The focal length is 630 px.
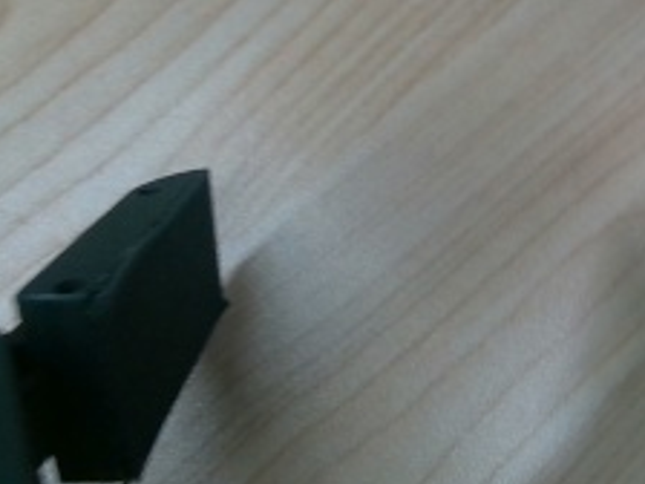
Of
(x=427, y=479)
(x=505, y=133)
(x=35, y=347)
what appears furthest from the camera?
(x=505, y=133)

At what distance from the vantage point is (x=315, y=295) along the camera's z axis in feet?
0.345

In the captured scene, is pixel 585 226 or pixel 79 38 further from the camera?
pixel 79 38

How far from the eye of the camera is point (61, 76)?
0.128m

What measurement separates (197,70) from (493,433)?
0.086 meters

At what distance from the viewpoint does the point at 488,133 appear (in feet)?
0.370

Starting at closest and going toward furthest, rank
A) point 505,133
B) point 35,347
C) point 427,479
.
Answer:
point 35,347
point 427,479
point 505,133

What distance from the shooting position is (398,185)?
111mm

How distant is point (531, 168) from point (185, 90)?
6.7 cm

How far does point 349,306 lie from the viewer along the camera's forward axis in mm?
104

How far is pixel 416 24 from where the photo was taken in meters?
0.124

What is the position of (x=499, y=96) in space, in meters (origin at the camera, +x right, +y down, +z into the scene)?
(0.034, -0.028, 0.116)

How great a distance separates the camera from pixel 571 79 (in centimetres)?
11.6

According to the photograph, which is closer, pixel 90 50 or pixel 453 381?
pixel 453 381

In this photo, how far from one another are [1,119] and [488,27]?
0.096m

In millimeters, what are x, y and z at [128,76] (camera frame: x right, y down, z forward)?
(-38, -33, 126)

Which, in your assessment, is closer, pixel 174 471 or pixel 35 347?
pixel 35 347

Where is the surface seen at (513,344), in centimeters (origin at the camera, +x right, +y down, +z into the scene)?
(3.1, 1.6, 9.8)

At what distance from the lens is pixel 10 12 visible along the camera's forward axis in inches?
5.33

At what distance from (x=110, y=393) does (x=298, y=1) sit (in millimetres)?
92

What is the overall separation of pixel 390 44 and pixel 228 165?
4.0 cm

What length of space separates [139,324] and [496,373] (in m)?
0.054

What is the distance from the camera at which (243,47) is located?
12.6 cm
